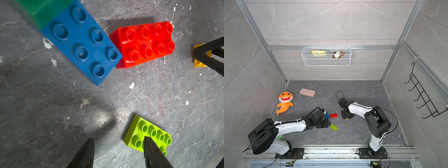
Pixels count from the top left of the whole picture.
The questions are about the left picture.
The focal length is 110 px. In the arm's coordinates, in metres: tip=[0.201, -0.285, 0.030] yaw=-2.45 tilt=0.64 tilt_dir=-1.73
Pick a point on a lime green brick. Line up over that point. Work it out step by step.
Lime green brick: at (151, 130)
Going straight down, the gripper lands at: (110, 134)
Offset right in the picture ~ 0.044 m
Offset up in the picture ~ 0.000 m
Picture right, in the arm's axes = (cos(yaw), sin(yaw)) = (cos(-2.45), sin(-2.45)) = (-0.770, -0.638)
Picture up, in the arm's axes = (-sin(yaw), cos(yaw)) = (0.638, -0.770)
Move = offset right * picture right + offset up * picture up = 0.044 * (-0.770, -0.638) + 0.000 * (0.638, -0.770) = (-0.034, -0.028) m
Goal = tip + move = (0.201, -0.285) + (-0.034, -0.028) = (0.167, -0.313) m
Length of the move = sqrt((-0.034)**2 + (-0.028)**2) = 0.044 m
Already lined up (within 0.02 m)? 0.044 >= 0.02, so no
